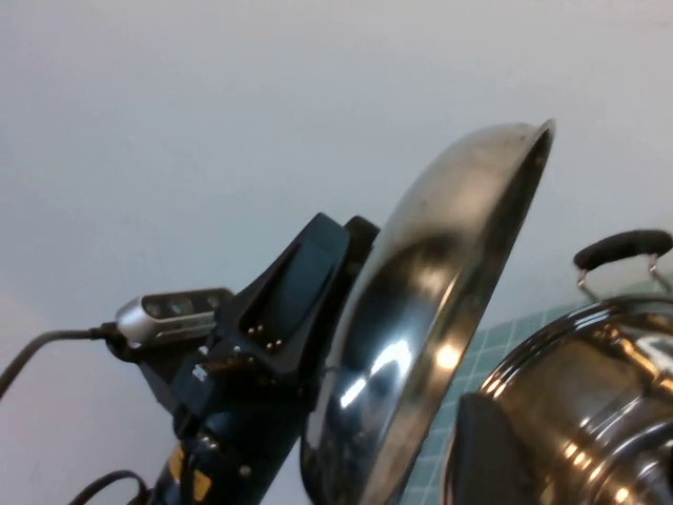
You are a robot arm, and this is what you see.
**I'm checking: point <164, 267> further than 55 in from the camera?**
no

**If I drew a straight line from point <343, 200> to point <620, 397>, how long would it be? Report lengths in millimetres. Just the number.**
386

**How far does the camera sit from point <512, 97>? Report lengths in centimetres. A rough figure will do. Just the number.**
60

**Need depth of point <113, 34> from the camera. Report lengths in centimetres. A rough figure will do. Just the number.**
76

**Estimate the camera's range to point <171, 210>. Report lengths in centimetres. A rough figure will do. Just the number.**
89

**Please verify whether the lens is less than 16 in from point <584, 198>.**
no

